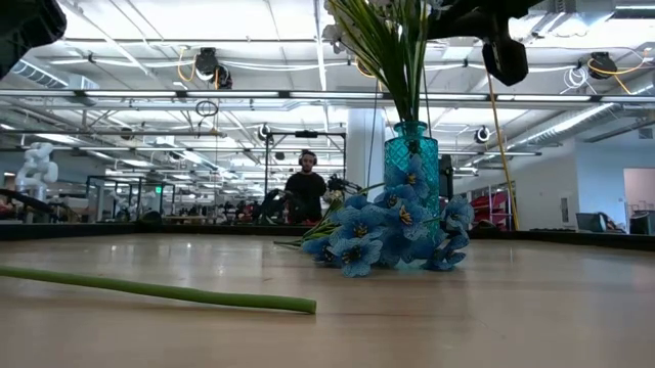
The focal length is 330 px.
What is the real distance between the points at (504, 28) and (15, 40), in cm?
63.7
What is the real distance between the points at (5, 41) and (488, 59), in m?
0.64
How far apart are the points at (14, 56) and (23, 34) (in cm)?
4.0
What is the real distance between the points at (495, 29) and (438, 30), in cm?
6.3
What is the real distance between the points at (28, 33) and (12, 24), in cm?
1.9
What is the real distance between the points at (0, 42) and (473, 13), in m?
0.60
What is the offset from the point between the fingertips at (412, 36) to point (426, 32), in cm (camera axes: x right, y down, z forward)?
1.1, 0.1, -1.1
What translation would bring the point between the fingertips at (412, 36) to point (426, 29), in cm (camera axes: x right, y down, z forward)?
1.1, -0.2, -1.3
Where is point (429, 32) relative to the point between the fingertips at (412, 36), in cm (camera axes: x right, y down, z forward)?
1.4, 0.1, -1.3
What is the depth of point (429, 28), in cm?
34.8
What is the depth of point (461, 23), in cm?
33.9
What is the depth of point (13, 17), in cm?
48.2
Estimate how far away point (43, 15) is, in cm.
50.4
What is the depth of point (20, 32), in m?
0.48
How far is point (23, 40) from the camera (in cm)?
48.5
